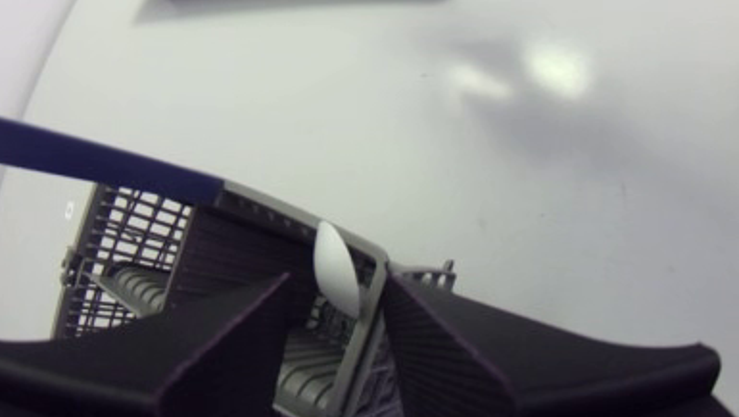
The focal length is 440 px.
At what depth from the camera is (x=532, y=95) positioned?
0.230 m

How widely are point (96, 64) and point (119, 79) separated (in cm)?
7.9

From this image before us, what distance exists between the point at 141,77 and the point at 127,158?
0.340 m

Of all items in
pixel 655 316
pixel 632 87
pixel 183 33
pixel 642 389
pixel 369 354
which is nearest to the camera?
pixel 642 389

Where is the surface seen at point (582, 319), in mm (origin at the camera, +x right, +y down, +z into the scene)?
(107, 56, 195)

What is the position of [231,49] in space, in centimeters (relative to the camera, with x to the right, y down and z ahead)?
(-11.4, -13.2, 33.2)

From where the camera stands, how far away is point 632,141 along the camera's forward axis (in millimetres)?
203

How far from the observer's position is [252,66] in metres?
0.316

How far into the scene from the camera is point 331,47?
29.1cm

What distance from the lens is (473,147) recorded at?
23.7 cm

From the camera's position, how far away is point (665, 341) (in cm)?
17.5

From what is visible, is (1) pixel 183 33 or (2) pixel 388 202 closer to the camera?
(2) pixel 388 202

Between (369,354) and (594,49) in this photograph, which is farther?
(594,49)

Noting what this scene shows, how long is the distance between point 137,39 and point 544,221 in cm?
43.5

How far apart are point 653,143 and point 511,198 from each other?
0.087 m

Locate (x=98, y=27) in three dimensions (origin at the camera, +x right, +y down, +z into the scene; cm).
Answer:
(-35.2, -23.4, 45.3)

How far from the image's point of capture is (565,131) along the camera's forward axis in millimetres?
218

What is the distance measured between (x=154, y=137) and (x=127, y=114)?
0.202 ft

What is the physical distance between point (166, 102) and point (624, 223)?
0.362m

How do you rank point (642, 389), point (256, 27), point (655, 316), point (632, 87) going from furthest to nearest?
point (256, 27), point (632, 87), point (655, 316), point (642, 389)

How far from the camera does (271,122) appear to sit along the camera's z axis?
0.294 meters

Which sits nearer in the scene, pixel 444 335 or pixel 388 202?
pixel 444 335

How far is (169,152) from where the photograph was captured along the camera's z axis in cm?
33.0
